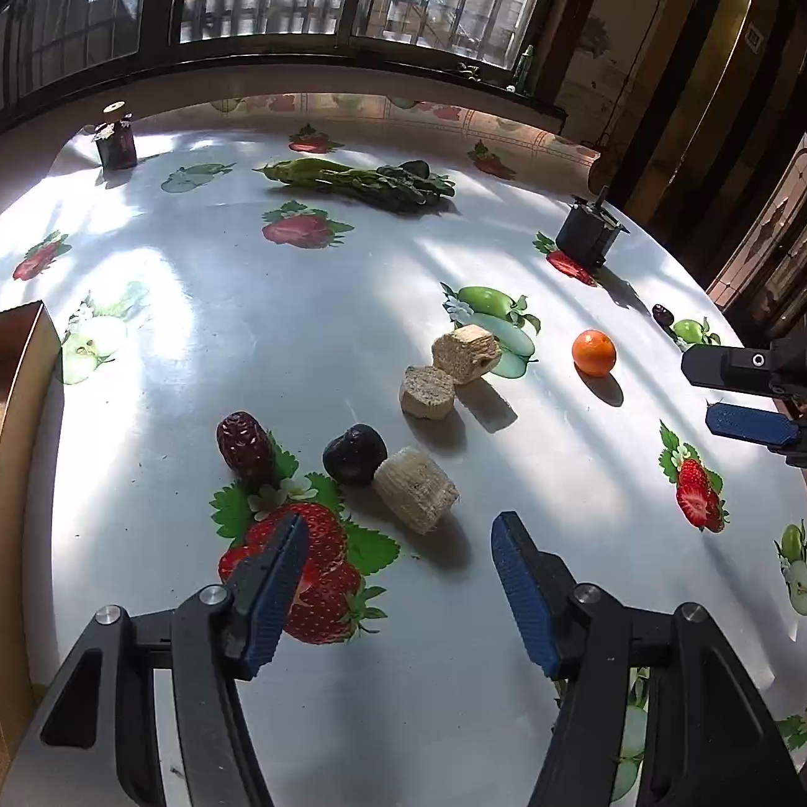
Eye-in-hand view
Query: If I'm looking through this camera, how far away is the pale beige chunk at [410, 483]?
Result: Roughly 14.8 cm from the viewpoint.
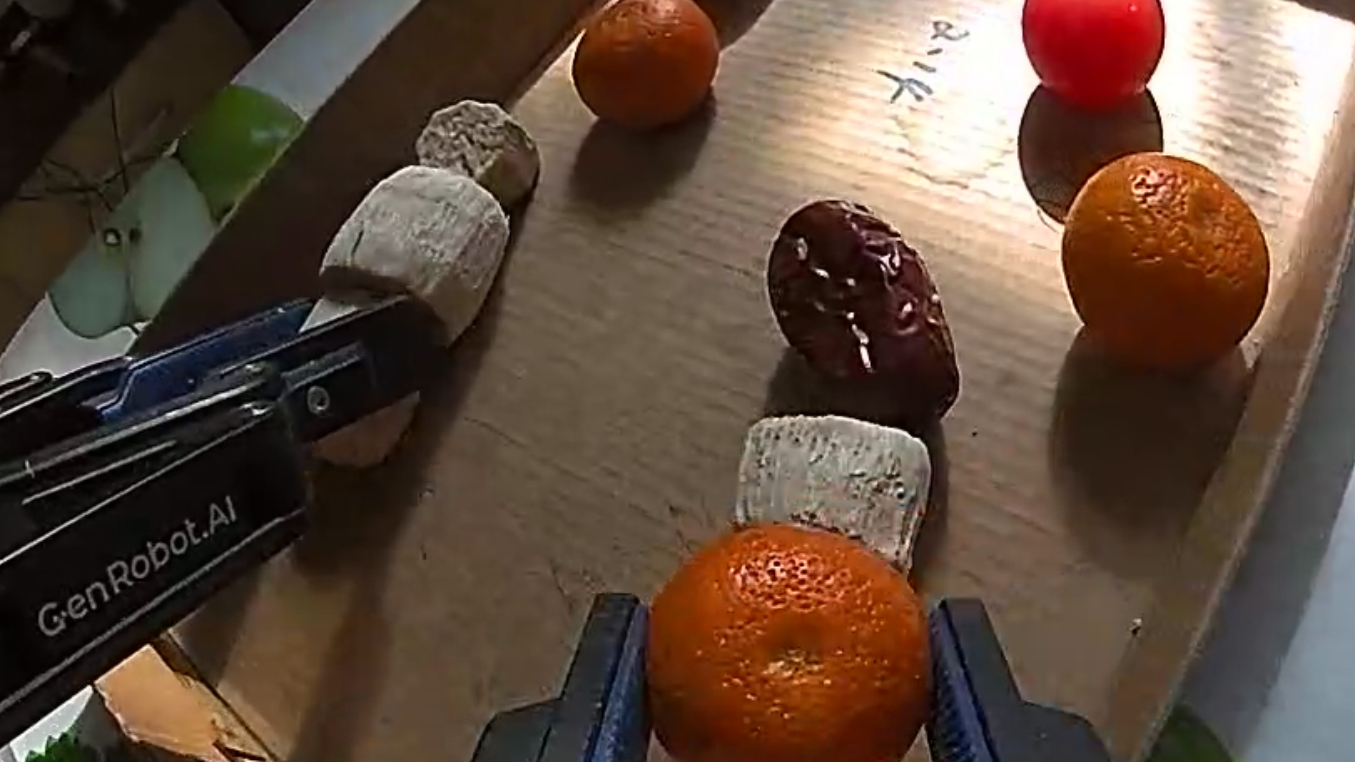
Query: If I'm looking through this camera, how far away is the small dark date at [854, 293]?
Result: Roughly 16.3 cm from the viewpoint.
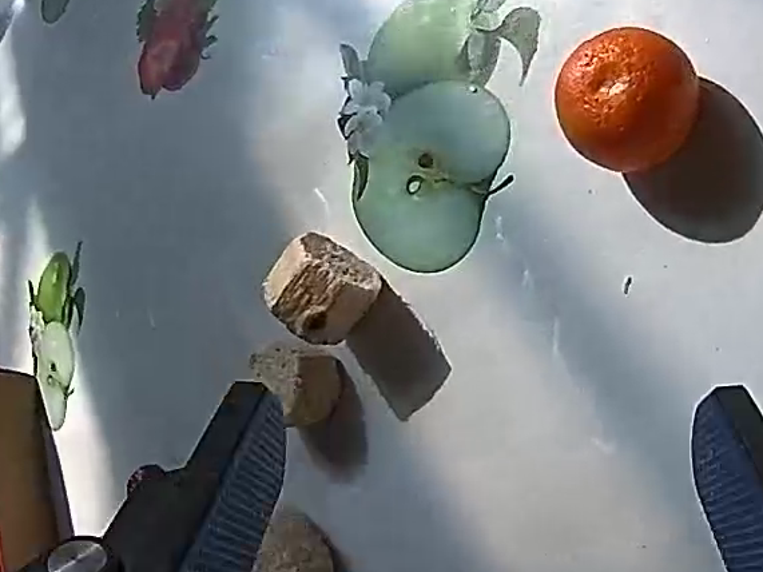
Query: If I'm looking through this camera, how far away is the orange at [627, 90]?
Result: Roughly 17.7 cm from the viewpoint.
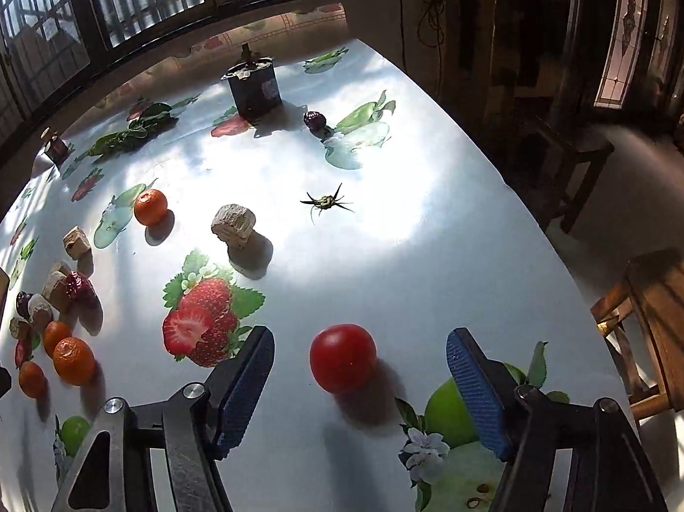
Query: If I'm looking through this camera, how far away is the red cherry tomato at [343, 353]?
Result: Roughly 11.8 cm from the viewpoint.
